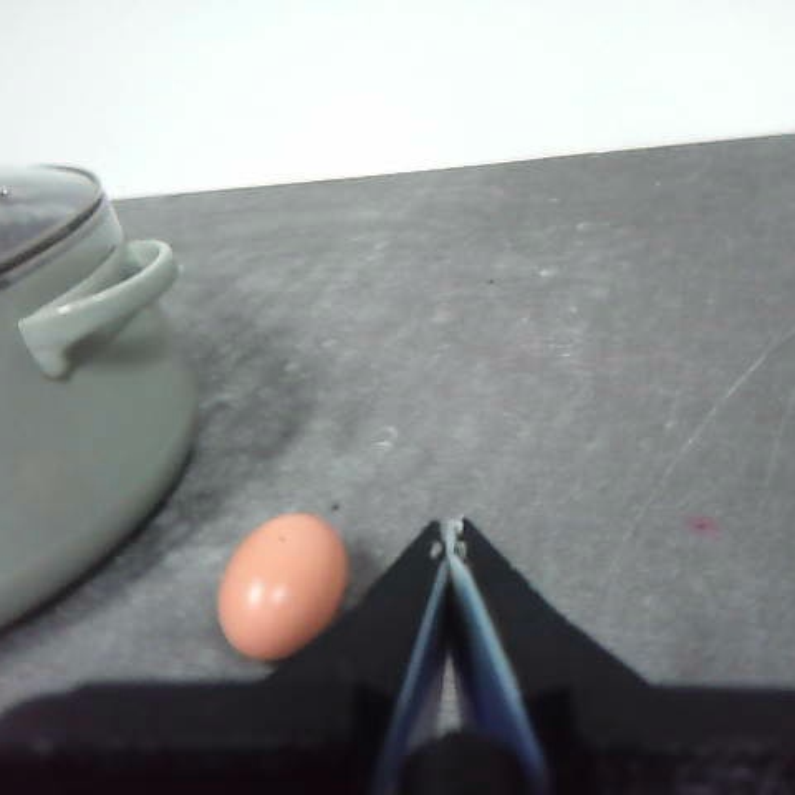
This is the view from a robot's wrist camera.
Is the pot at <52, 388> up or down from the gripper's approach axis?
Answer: Move the gripper down.
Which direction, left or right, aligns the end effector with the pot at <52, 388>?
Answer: It's left for the pot at <52, 388>.
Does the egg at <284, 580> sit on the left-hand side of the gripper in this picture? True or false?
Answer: true
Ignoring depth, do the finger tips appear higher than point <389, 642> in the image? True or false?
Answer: True.
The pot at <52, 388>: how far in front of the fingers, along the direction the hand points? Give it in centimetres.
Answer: The pot at <52, 388>: 14.5 cm.
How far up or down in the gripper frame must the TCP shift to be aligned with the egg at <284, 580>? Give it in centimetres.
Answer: Move 8.3 cm down.
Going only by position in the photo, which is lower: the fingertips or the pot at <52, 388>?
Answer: The fingertips are lower in the photo.
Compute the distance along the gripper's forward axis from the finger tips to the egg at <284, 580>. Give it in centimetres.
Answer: 10.6 cm more.
